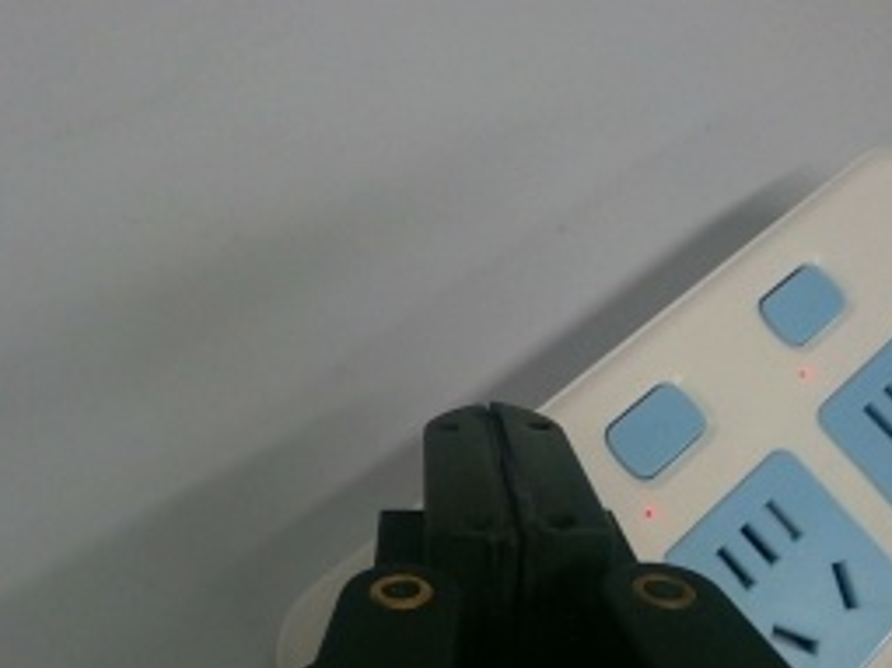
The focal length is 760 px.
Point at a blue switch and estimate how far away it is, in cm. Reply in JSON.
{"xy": [806, 302], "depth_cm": 14.7}
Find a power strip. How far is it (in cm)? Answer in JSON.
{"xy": [834, 421], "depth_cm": 14.0}
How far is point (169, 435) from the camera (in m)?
0.152
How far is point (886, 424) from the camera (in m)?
0.141
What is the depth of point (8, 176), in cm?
16.4
